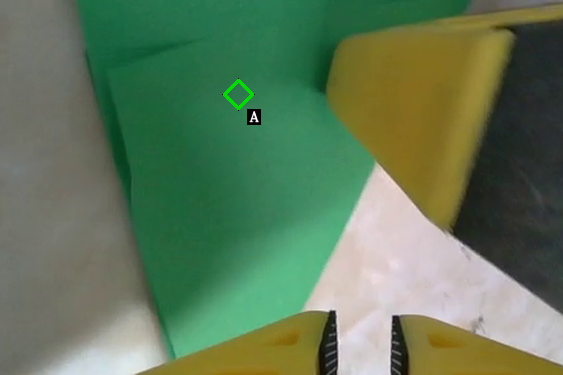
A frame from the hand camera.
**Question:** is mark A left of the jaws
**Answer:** yes

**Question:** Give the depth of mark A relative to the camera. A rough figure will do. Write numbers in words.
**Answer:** ten centimetres

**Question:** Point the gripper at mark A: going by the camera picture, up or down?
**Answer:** up

